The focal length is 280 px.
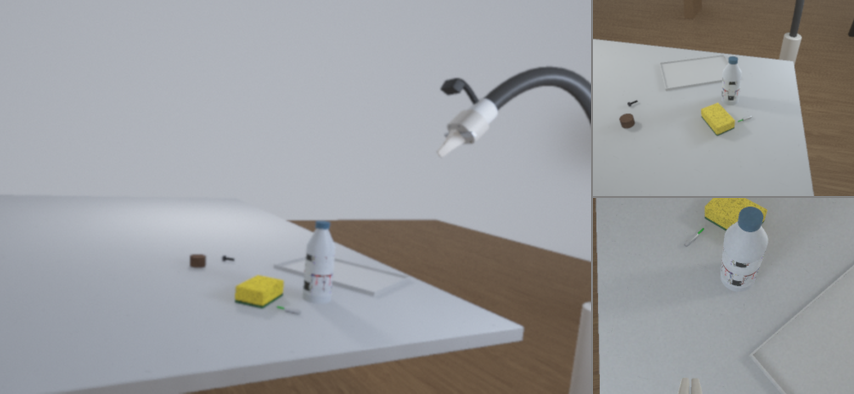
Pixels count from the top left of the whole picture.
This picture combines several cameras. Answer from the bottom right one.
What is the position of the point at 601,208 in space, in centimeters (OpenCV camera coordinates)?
(-24.9, -17.9, 54.0)

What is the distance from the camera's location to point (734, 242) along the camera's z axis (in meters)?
0.374

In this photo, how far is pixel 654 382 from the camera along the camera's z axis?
0.424 meters

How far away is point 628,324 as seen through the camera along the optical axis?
0.454 meters

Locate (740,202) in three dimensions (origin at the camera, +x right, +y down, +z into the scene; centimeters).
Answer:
(3.2, -17.4, 51.8)

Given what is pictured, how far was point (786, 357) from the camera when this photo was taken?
1.471 feet

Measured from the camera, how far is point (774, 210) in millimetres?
559

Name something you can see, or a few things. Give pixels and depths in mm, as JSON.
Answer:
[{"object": "plug", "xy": [692, 238], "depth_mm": 512}, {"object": "sponge", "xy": [727, 208], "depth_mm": 511}, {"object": "bottle", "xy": [744, 250], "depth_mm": 375}]

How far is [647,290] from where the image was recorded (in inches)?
18.80

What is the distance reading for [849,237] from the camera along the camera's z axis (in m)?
0.542

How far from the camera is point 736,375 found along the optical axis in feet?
1.431
